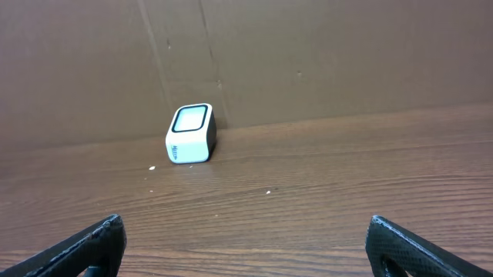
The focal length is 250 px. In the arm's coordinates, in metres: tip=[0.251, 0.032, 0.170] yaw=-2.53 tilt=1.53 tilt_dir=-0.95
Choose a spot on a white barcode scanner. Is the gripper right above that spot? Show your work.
White barcode scanner: at (190, 137)
Going straight down, the gripper lands: below the picture
Error right in the picture ≈ -0.135 m
Error up in the picture ≈ 0.380 m
Picture right, in the arm's axes = (cos(yaw), sin(yaw)) = (cos(-2.53), sin(-2.53)) = (-0.819, -0.574)
Picture up, in the arm's axes = (-sin(yaw), cos(yaw)) = (0.574, -0.819)
Move = error right × picture right + error up × picture up = -0.135 × (-0.819, -0.574) + 0.380 × (0.574, -0.819) = (0.329, -0.234) m
Goal = tip + move = (0.251, 0.032) + (0.329, -0.234) = (0.580, -0.202) m
Length of the move = √(0.329² + (-0.234)²) = 0.404 m
Lined up (within 0.02 m)? 0.404 ≥ 0.02, so no
